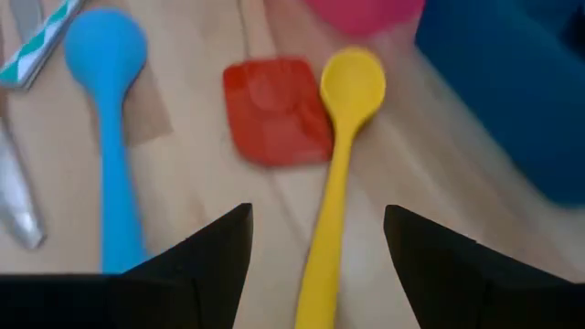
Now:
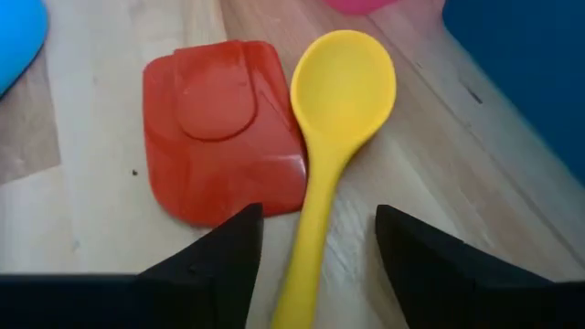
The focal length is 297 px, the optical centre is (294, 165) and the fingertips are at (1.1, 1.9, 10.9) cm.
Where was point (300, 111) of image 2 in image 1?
[327, 97]
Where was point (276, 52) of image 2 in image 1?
[309, 64]
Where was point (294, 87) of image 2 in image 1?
[324, 85]
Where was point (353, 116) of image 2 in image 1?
[360, 103]
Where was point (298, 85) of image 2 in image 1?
[326, 84]
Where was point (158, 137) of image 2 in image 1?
[239, 113]
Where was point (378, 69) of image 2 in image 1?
[374, 74]
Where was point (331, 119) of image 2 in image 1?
[346, 104]
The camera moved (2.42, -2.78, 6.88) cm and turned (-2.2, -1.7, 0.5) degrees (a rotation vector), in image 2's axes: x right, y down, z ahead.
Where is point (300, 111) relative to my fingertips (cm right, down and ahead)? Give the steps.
Same point in image 1: (327, 97)
Lens distortion: small
With the camera's turn undone = (327, 97) rotated by (2.2, 1.7, -0.5) degrees = (336, 84)
Shift in x = 336 − 300 = 36 px
Pixels from centre = 336 − 294 = 42 px
Depth = (focal length × move right − pixels from centre × move ahead) / shift = (297 × 2.42 − 42 × 6.88) / 36 = (718.74 − 288.96) / 36 = 429.78 / 36 = 11.9 cm
Right of the camera = (x − centre x) × depth / focal length = (300 − 294) × 11.9 / 297 = 0.2 cm
Down from the camera = (y − centre y) × depth / focal length = (111 − 165) × 11.9 / 297 = -2.2 cm
From the fingertips = (right, down, depth) − fingertips = (0.2, -2.2, 11.9) − (1.1, 1.9, 10.9) = (-0.9, -4.1, 1.0) cm
Between the fingers? no
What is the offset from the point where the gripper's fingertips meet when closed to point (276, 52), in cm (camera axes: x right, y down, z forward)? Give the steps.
Same point in image 1: (309, 64)
Lens distortion: small
With the camera's turn undone = (309, 64) rotated by (2.2, 1.7, -0.5) degrees = (317, 51)
Shift in x = 317 − 276 = 41 px
Pixels from centre = 317 − 294 = 23 px
Depth = (focal length × move right − pixels from centre × move ahead) / shift = (297 × 2.42 − 23 × 6.88) / 41 = (718.74 − 158.24) / 41 = 560.5 / 41 = 13.7 cm
Right of the camera = (x − centre x) × depth / focal length = (276 − 294) × 13.7 / 297 = -0.8 cm
Down from the camera = (y − centre y) × depth / focal length = (52 − 165) × 13.7 / 297 = -5.2 cm
From the fingertips = (right, down, depth) − fingertips = (-0.8, -5.2, 13.7) − (1.1, 1.9, 10.9) = (-1.9, -7.1, 2.8) cm
Between the fingers? no
